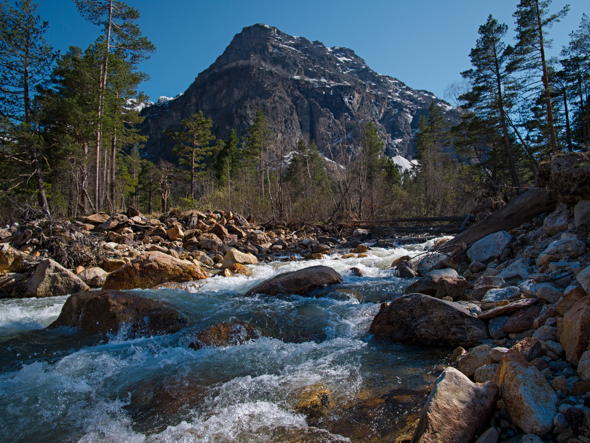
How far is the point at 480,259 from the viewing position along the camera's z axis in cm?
599

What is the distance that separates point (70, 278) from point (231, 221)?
7763 millimetres

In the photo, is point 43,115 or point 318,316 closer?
point 318,316

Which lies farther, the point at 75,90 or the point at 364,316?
the point at 75,90

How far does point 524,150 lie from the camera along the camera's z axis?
2106 centimetres

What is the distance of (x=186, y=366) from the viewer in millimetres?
3419

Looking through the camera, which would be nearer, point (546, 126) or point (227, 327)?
point (227, 327)

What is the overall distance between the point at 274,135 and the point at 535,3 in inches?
979

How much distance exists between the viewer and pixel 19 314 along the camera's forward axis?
216 inches

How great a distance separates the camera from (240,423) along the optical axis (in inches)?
95.2

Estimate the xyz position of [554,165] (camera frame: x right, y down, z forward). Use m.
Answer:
(4.05, -0.87, 4.83)

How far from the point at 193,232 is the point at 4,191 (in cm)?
1004

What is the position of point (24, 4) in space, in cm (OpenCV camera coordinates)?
(-1186, -955, 1454)

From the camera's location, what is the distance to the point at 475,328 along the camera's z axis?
326 centimetres

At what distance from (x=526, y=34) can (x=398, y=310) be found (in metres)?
18.3

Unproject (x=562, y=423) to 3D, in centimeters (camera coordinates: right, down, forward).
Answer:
(139, 105, 162)

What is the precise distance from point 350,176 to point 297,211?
369 cm

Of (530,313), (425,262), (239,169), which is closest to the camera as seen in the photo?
(530,313)

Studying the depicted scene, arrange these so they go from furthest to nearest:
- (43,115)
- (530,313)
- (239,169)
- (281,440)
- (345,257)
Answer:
(239,169) > (43,115) > (345,257) > (530,313) > (281,440)

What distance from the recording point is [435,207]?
21631 mm

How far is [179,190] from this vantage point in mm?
40388

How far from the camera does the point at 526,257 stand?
4789mm

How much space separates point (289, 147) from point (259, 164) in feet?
41.3
